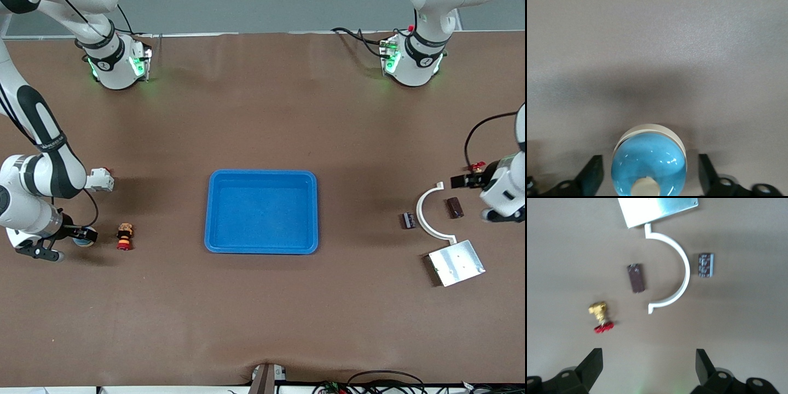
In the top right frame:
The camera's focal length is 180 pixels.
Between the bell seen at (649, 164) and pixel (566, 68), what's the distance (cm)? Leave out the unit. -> 10
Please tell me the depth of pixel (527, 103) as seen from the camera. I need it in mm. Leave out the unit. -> 157
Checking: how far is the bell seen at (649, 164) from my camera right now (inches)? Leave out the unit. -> 5
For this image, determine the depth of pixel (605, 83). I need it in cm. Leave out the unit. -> 15
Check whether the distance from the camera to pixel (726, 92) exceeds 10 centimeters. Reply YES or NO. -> YES.
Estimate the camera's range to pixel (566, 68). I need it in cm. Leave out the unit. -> 15
